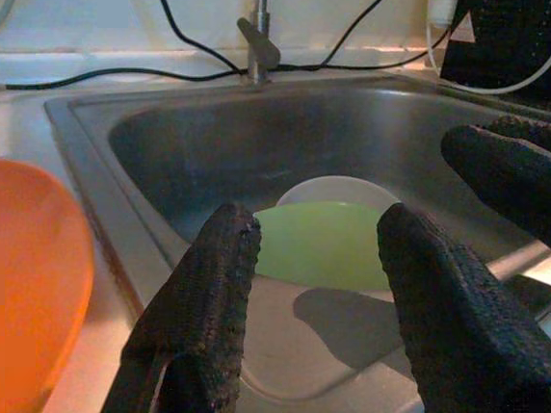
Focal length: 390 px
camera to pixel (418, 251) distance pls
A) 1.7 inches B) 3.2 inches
B
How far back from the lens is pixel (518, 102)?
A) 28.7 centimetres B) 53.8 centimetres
B
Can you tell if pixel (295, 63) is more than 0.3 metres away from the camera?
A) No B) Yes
B
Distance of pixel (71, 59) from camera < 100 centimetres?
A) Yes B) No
A
